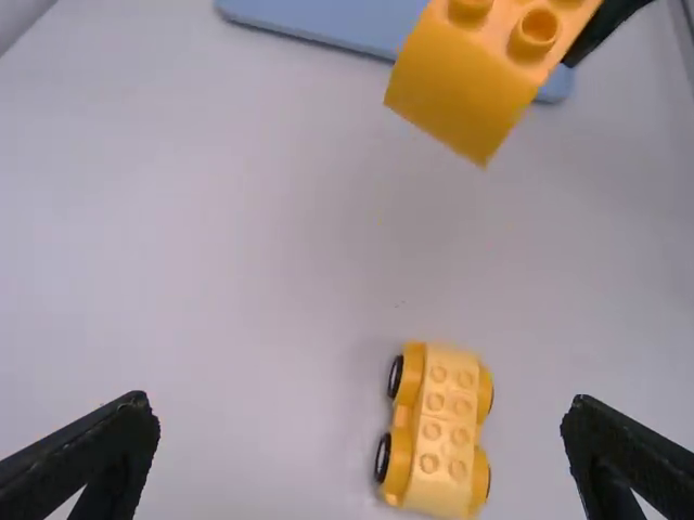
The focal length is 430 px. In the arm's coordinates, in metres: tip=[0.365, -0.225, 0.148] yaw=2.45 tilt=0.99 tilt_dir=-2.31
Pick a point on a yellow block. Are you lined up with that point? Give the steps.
Yellow block: at (475, 60)
Where the gripper would land, going straight down: (337, 475)
Offset right in the image ≈ 0.023 m
Offset up in the image ≈ 0.066 m
Image right, in the arm's axes = (cos(yaw), sin(yaw)) = (cos(2.45), sin(2.45)) = (-0.770, 0.638)
Image up, in the arm's axes = (-sin(yaw), cos(yaw)) = (-0.638, -0.770)
Move = offset right × image right + offset up × image up = 0.023 × (-0.770, 0.638) + 0.066 × (-0.638, -0.770) = (-0.060, -0.036) m
Goal = tip + move = (0.365, -0.225) + (-0.060, -0.036) = (0.305, -0.261) m
Length of the move = √((-0.060)² + (-0.036)²) = 0.070 m
Lined up (within 0.02 m)? 0.070 ≥ 0.02, so no
